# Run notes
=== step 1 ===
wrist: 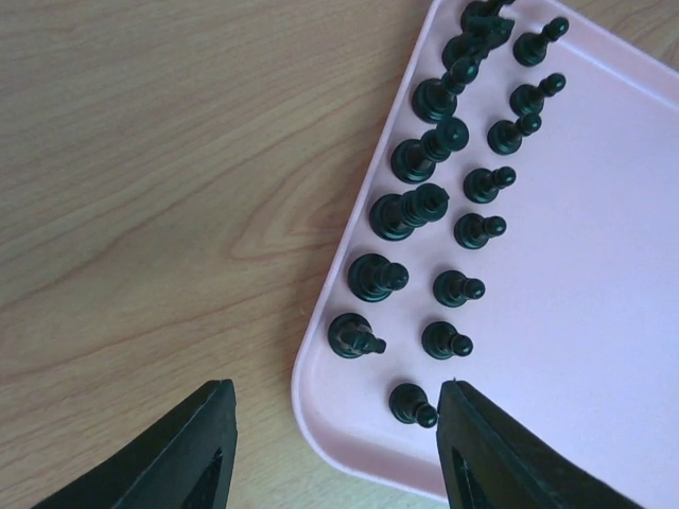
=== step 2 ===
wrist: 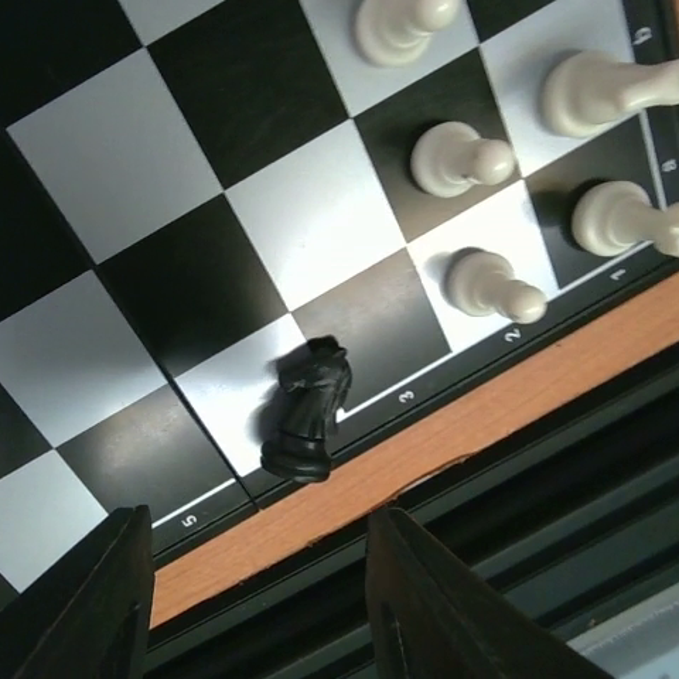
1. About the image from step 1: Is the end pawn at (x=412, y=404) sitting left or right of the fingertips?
right
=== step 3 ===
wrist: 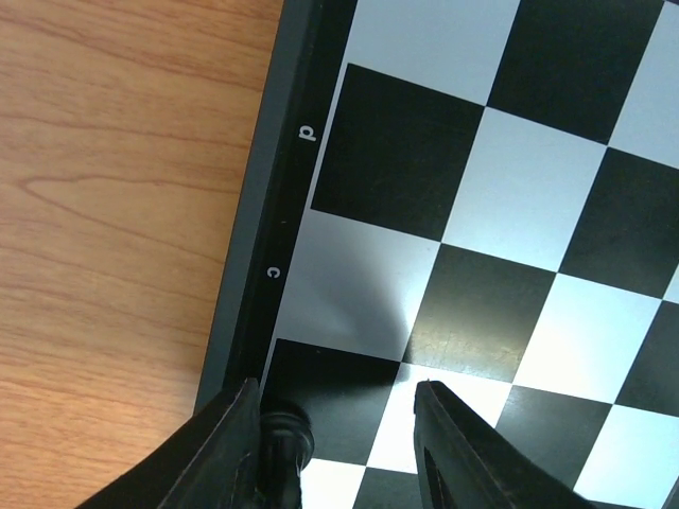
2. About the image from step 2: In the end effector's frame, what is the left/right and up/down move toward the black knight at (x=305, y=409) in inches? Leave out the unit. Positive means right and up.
[0.4, 0.1]
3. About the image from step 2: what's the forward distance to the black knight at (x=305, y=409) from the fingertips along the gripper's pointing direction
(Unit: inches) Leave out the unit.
1.6
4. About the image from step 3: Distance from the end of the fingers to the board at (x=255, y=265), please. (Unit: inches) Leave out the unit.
1.5
